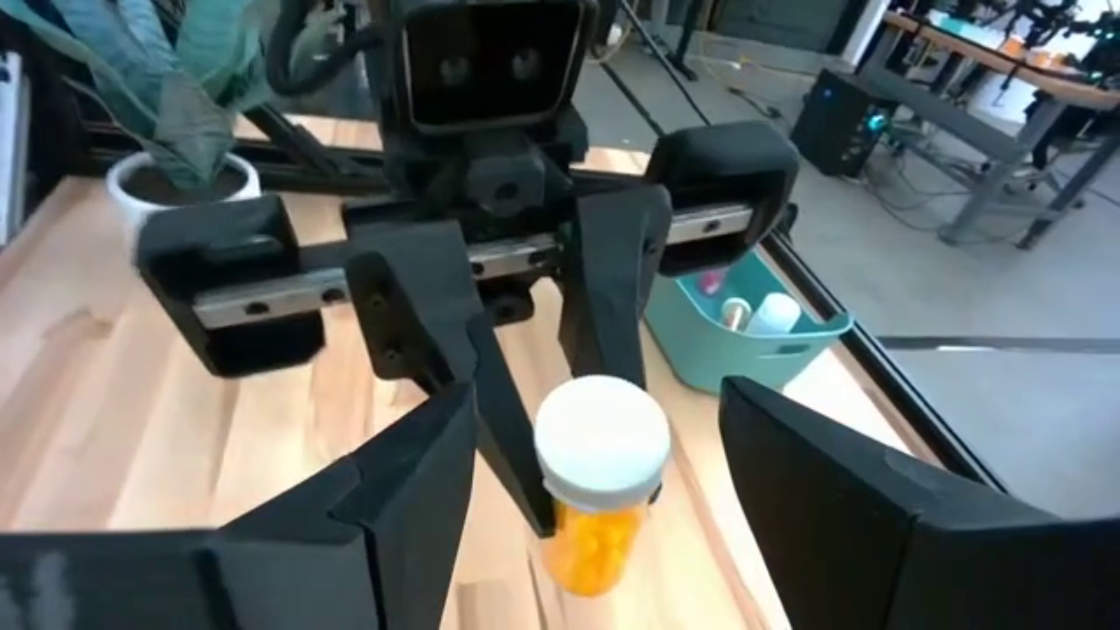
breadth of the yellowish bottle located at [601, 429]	2 cm.
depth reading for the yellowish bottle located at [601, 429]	11 cm.
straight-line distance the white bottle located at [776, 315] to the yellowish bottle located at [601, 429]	41 cm.
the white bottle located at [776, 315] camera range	47 cm.
